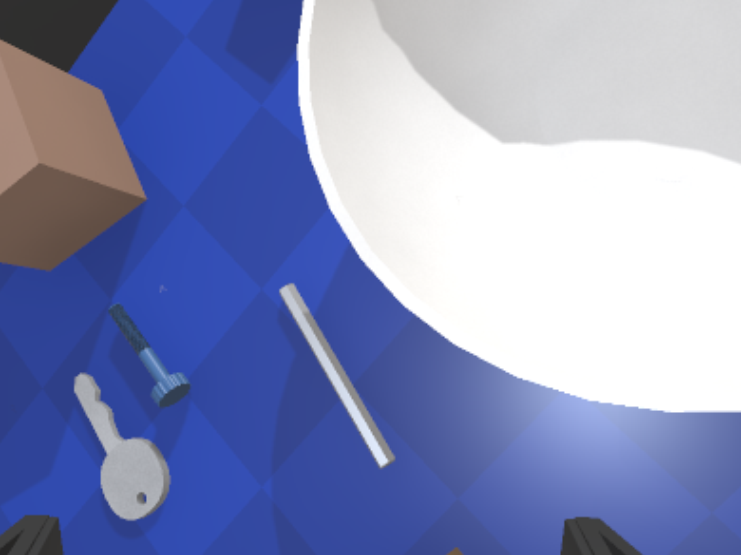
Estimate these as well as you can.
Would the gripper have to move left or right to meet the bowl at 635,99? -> right
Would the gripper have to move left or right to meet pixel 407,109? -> right
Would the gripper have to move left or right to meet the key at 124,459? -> left
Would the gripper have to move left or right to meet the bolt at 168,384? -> left
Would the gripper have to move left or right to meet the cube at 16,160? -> left
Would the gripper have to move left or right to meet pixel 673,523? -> right
